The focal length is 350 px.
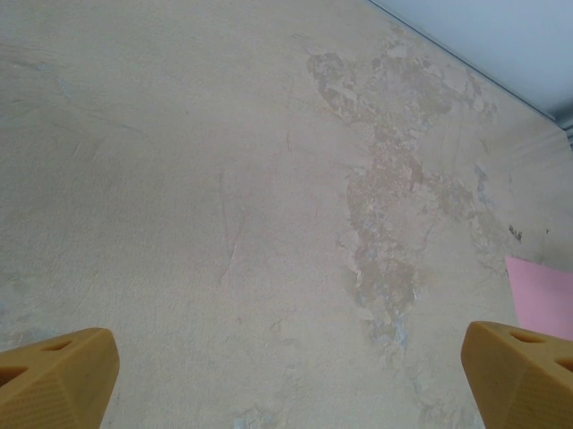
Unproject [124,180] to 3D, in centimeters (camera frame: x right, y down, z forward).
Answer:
(-9.9, -2.0, 21.7)

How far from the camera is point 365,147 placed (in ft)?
1.155

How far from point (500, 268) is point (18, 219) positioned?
47.2 centimetres

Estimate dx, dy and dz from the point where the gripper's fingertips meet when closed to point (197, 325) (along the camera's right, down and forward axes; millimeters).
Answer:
(-53, 35, 120)

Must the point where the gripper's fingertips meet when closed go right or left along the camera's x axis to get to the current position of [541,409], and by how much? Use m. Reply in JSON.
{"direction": "right", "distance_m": 0.049}

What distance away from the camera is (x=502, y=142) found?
21.08 inches

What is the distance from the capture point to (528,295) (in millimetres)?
436

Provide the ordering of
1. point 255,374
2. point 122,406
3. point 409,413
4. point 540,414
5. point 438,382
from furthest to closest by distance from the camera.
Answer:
point 438,382 > point 409,413 > point 255,374 > point 122,406 > point 540,414

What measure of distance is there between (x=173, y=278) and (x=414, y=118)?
340 mm

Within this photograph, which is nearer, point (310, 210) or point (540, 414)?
point (540, 414)

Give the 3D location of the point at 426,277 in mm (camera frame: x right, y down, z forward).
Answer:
(141, 64, 341)

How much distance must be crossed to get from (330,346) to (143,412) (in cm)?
13.3

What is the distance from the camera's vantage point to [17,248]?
178 mm

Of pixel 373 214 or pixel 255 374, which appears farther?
pixel 373 214

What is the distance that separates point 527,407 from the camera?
7.0 centimetres

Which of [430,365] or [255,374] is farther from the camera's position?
[430,365]

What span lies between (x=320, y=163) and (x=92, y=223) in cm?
18.9

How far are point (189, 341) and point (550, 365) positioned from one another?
0.603 feet

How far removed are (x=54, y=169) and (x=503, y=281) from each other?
46.3 centimetres

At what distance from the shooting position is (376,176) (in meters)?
0.347

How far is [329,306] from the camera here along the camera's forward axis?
0.270 m

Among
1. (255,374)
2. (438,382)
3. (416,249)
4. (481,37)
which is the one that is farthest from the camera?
(481,37)

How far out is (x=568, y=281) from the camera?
0.508m

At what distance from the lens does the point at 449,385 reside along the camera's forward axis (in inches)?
12.33

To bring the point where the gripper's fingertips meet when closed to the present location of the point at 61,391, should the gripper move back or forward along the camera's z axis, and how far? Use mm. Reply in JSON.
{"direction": "back", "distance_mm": 21}

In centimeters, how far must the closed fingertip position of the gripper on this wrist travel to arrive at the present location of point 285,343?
15.7

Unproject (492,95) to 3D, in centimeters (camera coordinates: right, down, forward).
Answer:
(34.7, -19.4, 57.1)
